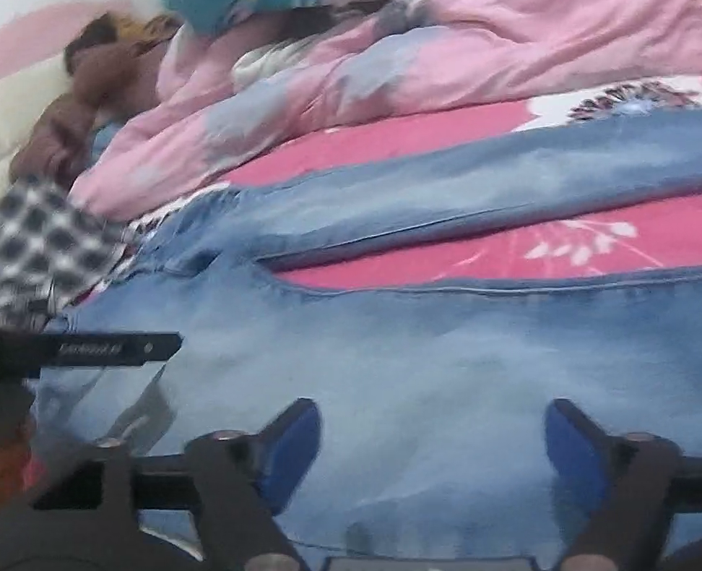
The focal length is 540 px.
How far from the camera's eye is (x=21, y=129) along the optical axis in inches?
45.47

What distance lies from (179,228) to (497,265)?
424 millimetres

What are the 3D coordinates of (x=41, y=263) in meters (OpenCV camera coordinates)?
(-0.406, -0.028, 0.621)

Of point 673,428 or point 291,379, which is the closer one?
point 673,428

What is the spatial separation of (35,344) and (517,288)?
25.1 centimetres

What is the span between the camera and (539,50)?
556 millimetres

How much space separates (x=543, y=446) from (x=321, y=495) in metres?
0.09

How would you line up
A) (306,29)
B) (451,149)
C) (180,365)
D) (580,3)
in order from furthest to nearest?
(306,29) → (580,3) → (451,149) → (180,365)

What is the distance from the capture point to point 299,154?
73.1 centimetres

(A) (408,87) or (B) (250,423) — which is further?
(A) (408,87)

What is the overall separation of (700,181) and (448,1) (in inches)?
20.84

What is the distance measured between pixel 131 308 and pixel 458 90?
437 millimetres

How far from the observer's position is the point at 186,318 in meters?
0.40

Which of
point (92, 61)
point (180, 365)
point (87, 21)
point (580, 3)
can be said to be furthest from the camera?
point (87, 21)

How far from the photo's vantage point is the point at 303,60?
33.83 inches

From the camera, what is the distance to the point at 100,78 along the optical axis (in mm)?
1118

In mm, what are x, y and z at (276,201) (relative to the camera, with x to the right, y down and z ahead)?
(-81, -89, 569)

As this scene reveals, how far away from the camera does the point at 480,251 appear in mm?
329

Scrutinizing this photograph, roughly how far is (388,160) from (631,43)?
30.2 centimetres

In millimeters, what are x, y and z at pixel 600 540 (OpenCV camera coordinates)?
(31, 33, 59)

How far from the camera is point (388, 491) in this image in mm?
199

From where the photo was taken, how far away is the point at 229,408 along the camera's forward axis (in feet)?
0.94
